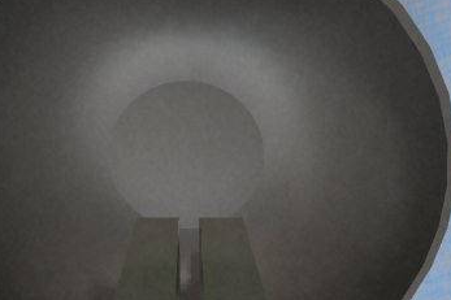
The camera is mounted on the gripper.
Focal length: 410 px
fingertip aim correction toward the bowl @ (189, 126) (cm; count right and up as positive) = (+0.0, +2.2)
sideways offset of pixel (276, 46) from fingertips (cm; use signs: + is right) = +3.4
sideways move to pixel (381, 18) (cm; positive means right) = +5.8
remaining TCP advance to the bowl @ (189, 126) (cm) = 6.9
